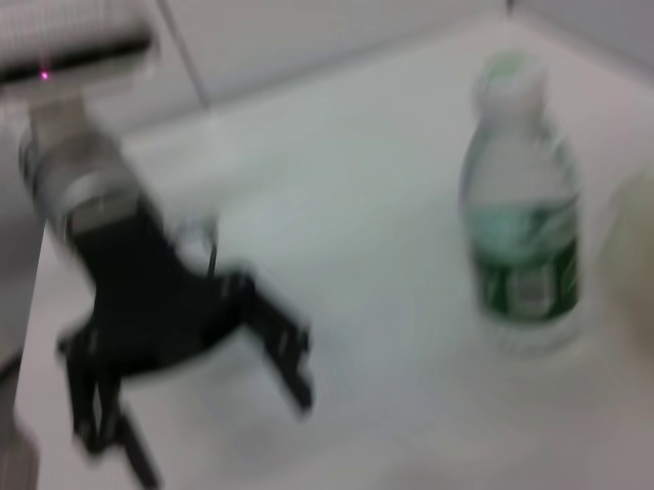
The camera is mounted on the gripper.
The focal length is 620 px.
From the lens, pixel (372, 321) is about 41.3 centimeters away.
